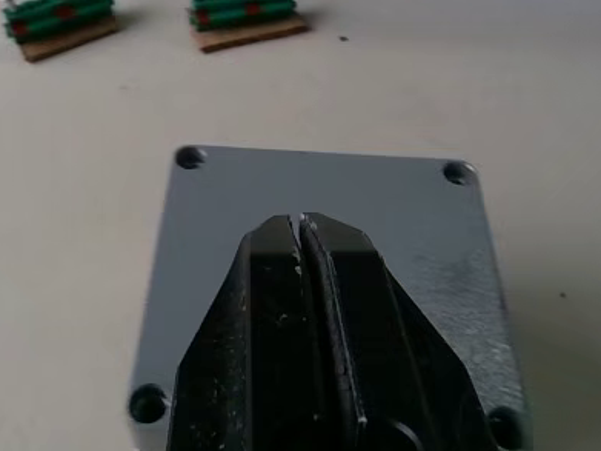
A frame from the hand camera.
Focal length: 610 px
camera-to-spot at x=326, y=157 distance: 5.8 inches
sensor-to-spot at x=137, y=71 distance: 9.7 inches
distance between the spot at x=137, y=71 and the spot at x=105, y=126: 1.3 inches
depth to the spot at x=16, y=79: 9.5 inches
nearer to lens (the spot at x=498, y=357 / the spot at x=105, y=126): The spot at x=498, y=357
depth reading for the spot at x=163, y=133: 9.0 inches
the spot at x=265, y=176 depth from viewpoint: 5.7 inches
